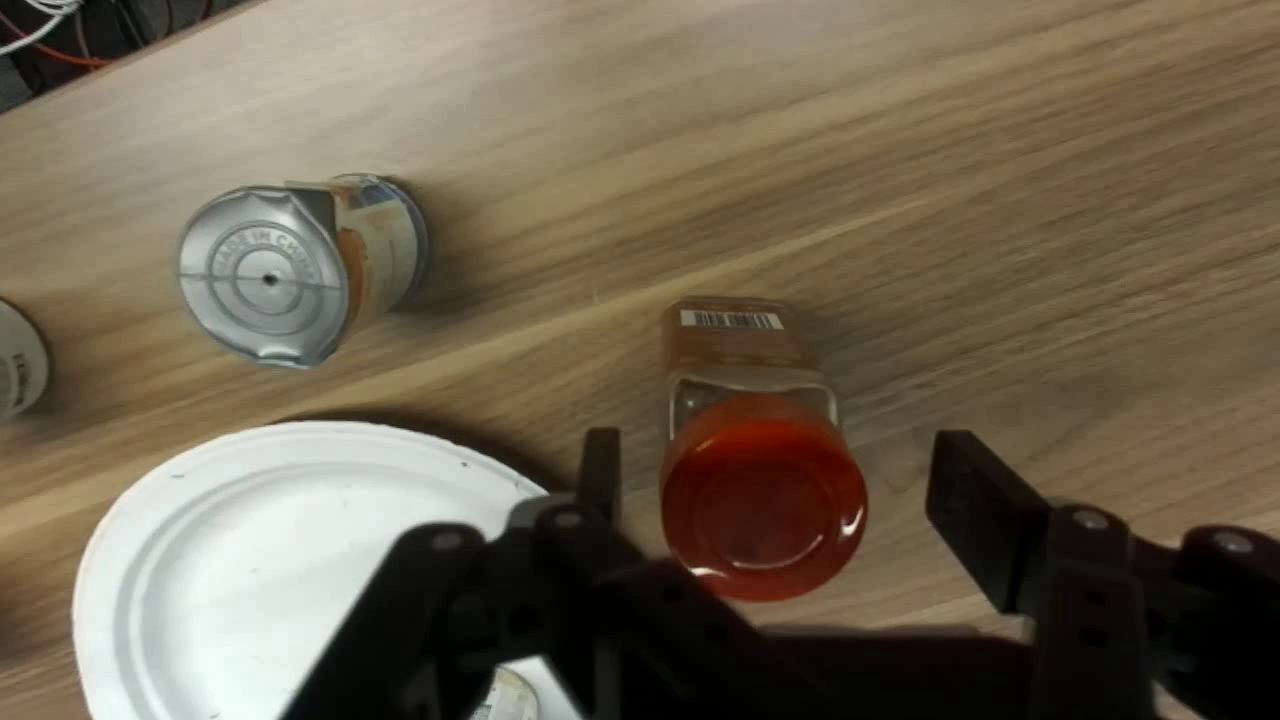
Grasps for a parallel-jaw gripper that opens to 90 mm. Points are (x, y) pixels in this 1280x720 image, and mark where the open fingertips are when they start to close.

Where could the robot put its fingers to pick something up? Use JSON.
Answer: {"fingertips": [[622, 482], [886, 420]]}

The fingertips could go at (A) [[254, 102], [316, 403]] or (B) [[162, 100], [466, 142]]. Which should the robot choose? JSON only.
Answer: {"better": "A", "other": "slips"}

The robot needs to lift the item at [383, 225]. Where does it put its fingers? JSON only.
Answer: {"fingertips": [[253, 147], [377, 367]]}

